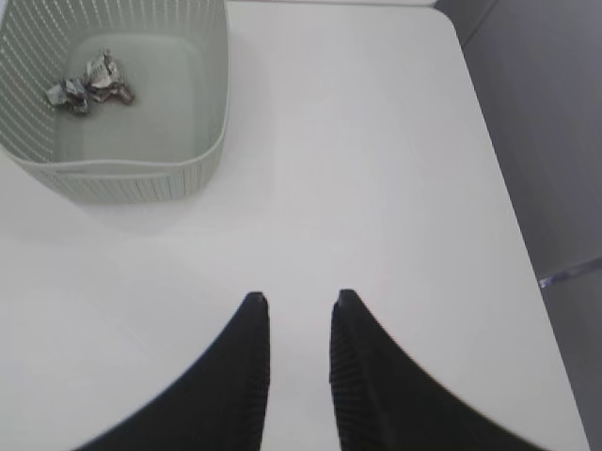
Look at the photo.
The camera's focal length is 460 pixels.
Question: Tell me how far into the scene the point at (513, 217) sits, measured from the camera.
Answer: Around 44.4 centimeters

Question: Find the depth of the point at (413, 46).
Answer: Around 51.1 centimeters

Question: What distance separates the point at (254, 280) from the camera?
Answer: Around 37.7 centimeters

